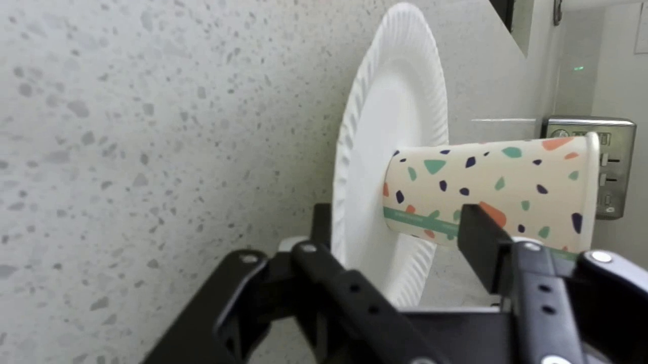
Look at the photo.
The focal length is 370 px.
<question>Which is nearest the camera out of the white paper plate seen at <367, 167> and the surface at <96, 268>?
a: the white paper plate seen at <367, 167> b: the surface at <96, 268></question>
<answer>b</answer>
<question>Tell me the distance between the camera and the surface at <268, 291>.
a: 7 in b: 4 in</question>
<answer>b</answer>
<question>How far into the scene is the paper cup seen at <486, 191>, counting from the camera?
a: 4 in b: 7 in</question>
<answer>b</answer>
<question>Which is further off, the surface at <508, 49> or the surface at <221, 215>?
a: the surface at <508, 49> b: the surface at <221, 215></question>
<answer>a</answer>
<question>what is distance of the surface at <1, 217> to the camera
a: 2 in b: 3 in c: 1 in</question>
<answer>b</answer>
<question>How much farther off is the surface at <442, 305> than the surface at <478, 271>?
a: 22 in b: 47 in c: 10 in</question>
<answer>c</answer>
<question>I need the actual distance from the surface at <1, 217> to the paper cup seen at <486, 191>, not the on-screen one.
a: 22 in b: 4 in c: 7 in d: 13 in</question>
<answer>c</answer>
